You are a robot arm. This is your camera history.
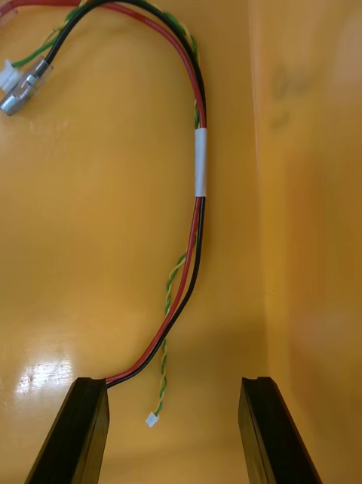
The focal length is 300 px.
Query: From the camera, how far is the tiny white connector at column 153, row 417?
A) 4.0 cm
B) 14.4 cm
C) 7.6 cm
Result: B)
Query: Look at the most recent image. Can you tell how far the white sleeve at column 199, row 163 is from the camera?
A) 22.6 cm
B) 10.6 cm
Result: B)
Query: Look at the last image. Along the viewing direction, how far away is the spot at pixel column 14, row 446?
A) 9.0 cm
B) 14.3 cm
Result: B)
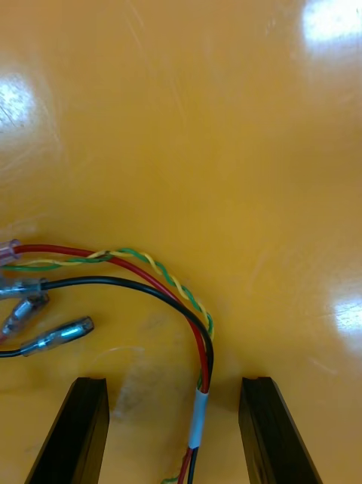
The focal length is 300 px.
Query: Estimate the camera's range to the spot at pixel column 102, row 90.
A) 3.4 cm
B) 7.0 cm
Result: B)
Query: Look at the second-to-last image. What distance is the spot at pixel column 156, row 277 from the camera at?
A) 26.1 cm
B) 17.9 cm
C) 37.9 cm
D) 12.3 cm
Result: D)
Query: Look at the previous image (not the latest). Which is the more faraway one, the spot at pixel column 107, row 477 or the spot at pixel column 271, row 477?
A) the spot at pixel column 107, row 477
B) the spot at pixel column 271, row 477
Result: A)
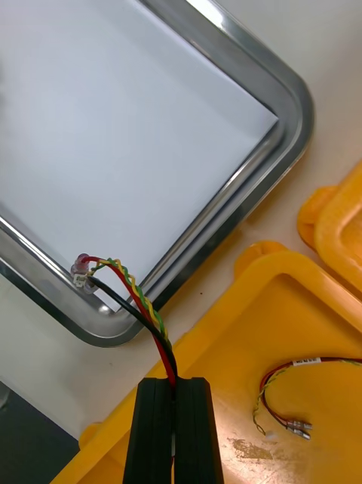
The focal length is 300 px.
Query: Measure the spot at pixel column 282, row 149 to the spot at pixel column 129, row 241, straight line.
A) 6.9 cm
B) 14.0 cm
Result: B)
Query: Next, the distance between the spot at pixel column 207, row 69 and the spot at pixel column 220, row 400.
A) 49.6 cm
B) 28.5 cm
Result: B)
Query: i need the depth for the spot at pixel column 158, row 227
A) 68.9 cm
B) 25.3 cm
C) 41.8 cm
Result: B)
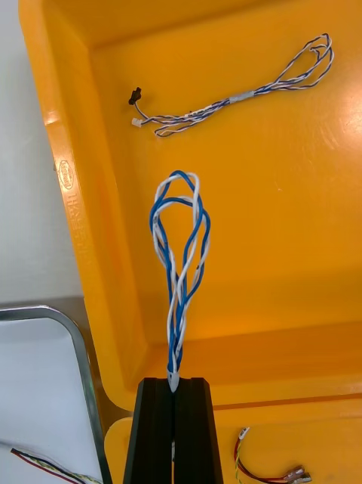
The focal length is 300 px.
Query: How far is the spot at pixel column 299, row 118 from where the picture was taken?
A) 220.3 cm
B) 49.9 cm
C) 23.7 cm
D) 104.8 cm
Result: C)
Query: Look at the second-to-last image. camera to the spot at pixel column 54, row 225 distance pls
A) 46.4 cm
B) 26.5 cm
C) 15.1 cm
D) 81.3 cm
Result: B)
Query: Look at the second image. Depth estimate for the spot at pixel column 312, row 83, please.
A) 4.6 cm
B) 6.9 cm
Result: B)
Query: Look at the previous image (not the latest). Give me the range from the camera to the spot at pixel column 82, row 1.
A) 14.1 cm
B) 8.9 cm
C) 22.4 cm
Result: C)
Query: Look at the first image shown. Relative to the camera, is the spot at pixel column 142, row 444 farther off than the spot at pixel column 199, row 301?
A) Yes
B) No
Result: A)
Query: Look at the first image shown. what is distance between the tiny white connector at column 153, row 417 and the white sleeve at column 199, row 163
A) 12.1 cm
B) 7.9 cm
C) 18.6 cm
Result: A)
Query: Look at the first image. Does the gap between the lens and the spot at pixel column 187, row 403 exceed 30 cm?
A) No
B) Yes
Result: A)
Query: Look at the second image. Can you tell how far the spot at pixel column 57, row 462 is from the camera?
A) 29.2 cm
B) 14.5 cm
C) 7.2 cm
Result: C)
